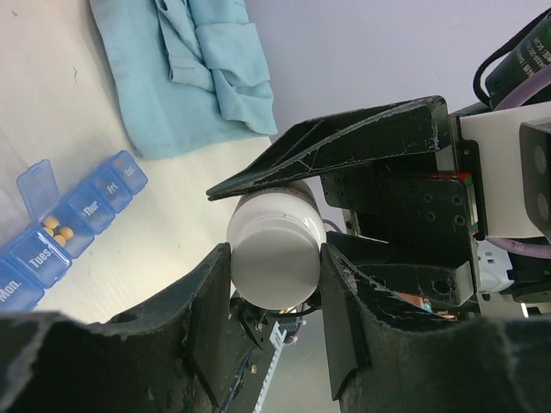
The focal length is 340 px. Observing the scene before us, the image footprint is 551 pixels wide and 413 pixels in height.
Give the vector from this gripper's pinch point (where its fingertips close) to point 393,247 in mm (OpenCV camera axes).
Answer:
(64, 4, 35)

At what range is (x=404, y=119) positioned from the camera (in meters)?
0.14

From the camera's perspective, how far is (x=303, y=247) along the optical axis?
0.14 metres

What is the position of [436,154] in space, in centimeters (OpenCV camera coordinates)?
(7.3, -2.4, 15.7)

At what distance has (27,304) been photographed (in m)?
0.22

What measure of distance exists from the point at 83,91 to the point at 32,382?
1.160ft

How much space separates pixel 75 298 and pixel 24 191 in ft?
0.32

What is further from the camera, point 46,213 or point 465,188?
point 46,213

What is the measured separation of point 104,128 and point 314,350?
1.065ft

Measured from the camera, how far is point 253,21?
63.5 cm

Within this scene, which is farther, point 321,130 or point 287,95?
point 287,95

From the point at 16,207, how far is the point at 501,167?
307mm

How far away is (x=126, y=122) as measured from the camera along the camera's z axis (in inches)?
13.69

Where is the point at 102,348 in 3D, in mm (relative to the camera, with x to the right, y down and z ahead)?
(-17, 14, 32)

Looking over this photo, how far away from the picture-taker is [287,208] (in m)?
0.15

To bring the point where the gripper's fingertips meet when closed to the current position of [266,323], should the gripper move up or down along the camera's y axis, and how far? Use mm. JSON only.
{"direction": "down", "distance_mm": 150}

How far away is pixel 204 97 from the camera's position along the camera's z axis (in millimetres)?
491

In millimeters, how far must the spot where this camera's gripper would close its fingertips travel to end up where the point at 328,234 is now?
77

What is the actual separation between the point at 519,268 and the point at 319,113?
431mm

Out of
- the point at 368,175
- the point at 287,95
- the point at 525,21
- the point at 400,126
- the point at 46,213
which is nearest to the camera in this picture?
the point at 400,126

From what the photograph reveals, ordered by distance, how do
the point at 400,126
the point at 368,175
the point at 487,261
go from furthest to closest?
1. the point at 487,261
2. the point at 368,175
3. the point at 400,126

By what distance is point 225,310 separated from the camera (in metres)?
0.08

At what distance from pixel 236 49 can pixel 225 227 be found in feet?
0.89

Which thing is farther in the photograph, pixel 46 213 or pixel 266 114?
pixel 266 114

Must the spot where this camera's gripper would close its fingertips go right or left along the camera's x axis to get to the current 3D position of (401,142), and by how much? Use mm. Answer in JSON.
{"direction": "right", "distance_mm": 54}

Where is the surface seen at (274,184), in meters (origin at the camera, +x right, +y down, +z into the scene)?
(-0.003, -0.011, 0.172)

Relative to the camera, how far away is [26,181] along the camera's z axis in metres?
0.21
